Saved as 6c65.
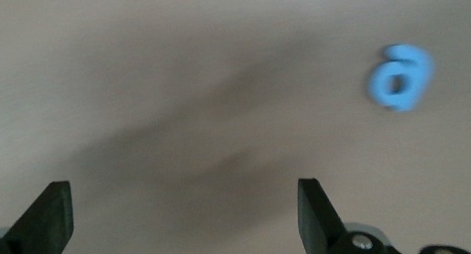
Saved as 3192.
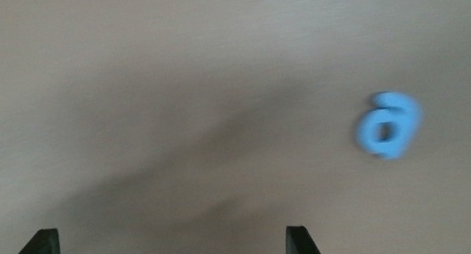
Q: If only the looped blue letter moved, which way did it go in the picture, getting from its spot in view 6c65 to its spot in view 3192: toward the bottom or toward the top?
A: toward the bottom
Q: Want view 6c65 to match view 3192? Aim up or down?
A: up
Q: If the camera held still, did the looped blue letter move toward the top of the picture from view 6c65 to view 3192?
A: no
